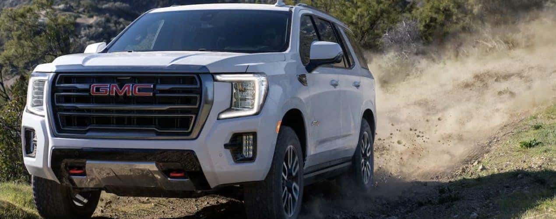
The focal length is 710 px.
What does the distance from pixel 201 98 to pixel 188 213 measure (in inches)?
93.5

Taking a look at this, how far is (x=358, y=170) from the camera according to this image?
793cm

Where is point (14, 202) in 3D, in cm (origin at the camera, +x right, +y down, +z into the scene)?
(-240, 84, 645)

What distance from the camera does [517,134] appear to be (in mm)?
12148

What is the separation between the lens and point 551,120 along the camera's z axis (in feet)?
44.8

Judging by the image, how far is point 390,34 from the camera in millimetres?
31406

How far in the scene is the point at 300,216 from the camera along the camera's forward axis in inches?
256

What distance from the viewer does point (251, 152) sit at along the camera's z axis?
16.4ft

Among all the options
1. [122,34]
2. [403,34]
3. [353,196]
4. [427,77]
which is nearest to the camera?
[122,34]

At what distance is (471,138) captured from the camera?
1380 cm

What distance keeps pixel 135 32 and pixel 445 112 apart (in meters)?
13.4

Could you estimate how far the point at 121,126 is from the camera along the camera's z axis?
4.96m

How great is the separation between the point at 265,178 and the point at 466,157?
6599 millimetres

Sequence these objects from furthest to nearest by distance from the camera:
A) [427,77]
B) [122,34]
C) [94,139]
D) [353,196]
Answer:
[427,77] > [353,196] > [122,34] > [94,139]

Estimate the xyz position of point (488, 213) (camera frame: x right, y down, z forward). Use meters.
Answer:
(1.85, 0.92, 6.23)

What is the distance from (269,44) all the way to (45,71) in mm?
1887

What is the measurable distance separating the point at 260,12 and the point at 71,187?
7.57ft

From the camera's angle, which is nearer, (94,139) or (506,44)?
(94,139)

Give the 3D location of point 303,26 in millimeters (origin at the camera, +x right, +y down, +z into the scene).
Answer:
(235, -768, 6625)

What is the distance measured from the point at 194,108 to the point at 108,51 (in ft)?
6.01

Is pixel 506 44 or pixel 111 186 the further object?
pixel 506 44

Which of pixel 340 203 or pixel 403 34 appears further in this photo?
pixel 403 34

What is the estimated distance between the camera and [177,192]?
5211 mm
